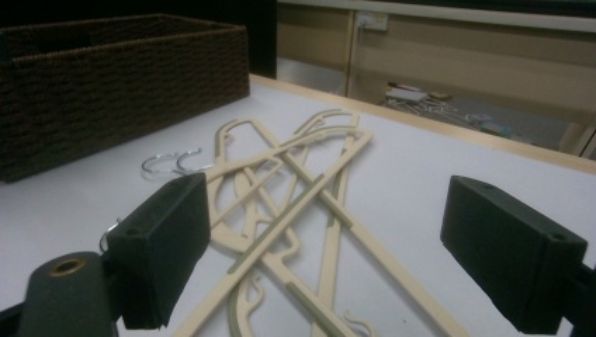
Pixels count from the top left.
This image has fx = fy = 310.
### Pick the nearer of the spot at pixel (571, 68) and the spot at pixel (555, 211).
The spot at pixel (555, 211).

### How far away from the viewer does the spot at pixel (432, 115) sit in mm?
2144mm.

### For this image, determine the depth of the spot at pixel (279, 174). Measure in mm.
358mm.

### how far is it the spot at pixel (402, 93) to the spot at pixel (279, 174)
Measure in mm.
2290mm.

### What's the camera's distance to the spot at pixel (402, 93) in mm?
2399mm.

